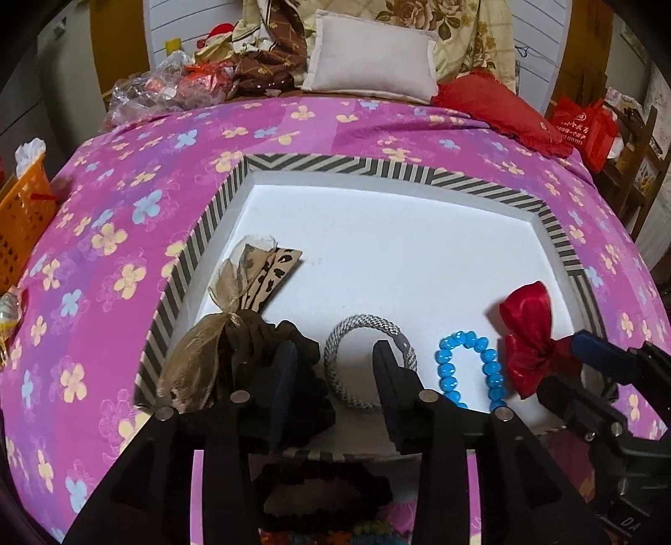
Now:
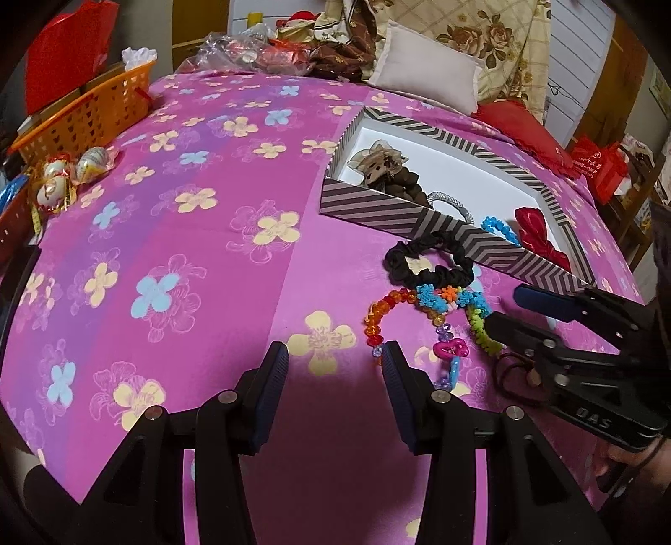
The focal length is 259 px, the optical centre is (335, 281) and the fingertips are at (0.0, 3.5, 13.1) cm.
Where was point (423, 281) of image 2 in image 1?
[295, 530]
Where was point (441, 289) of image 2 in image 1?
[326, 533]
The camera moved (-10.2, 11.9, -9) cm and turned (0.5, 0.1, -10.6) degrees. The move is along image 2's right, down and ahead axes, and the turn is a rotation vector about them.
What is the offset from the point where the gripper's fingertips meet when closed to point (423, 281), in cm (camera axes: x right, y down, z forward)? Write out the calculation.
Match in image 1: (295, 530)
Lens distortion: too large to triangulate
Depth: about 17.1 cm
Right of the camera: about 6.0 cm
Down from the camera: about 0.0 cm
From the fingertips = (right, down, depth) - fingertips = (6.0, 0.0, 17.1) - (0.0, 3.5, 13.1) = (6.0, -3.5, 4.0) cm
Between the fingers? no
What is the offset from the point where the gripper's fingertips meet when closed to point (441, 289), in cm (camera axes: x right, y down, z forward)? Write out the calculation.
Match in image 1: (326, 533)
Lens distortion: too large to triangulate
Depth: about 17.3 cm
Right of the camera: about 7.5 cm
Down from the camera: about 0.5 cm
From the fingertips = (right, down, depth) - fingertips = (7.5, 0.5, 17.3) - (0.0, 3.5, 13.1) = (7.5, -3.0, 4.2) cm
Between the fingers? no
